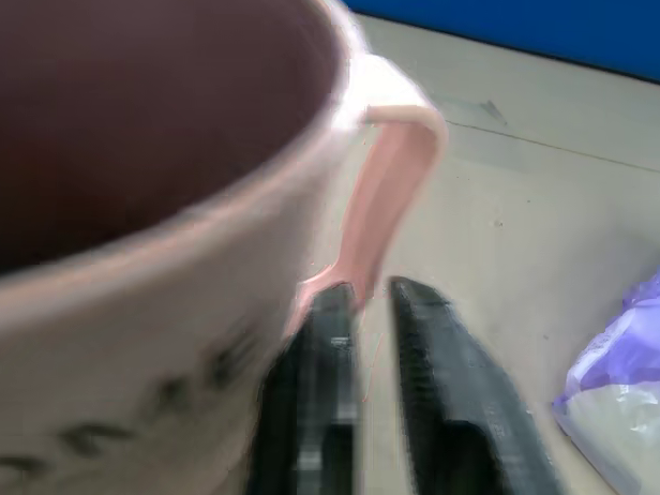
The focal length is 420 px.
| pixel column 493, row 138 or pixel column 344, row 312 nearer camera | pixel column 344, row 312 |
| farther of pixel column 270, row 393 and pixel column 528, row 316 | pixel column 528, row 316 |
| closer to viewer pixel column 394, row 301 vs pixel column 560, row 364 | pixel column 394, row 301 |
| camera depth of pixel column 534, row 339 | 142 millimeters |
